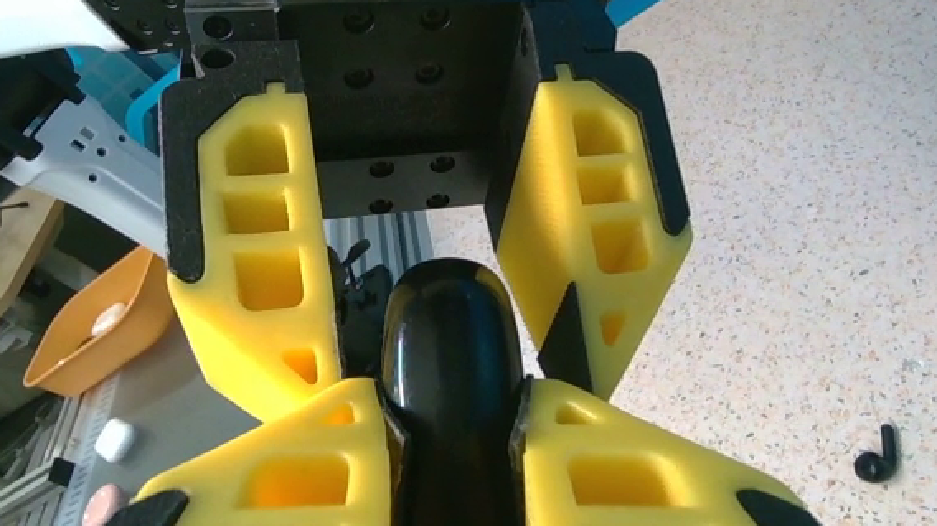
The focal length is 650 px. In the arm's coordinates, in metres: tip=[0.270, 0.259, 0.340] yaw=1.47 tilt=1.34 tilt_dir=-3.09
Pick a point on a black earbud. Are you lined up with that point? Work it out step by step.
Black earbud: pixel (873, 469)
Spot straight below the gripper: (459, 419)
Offset right in the image ≈ 0.048 m
Offset up in the image ≈ 0.098 m (as if seen from straight overhead; perspective puts the point's pixel below the landing spot)
Image right, in the arm's axes = (cos(yaw), sin(yaw)) = (cos(1.47), sin(1.47)) = (0.101, 0.995)
Image up, in the arm's axes = (-sin(yaw), cos(yaw)) = (-0.995, 0.101)
Move = offset right · image right + offset up · image up = 0.048 · (0.101, 0.995) + 0.098 · (-0.995, 0.101) = (-0.093, 0.058) m
Target = tip + move = (0.270, 0.259) + (-0.093, 0.058) = (0.177, 0.317) m
Length of the move = √((-0.093)² + 0.058²) = 0.110 m
Lined up (within 0.02 m)? 0.110 ≥ 0.02, so no
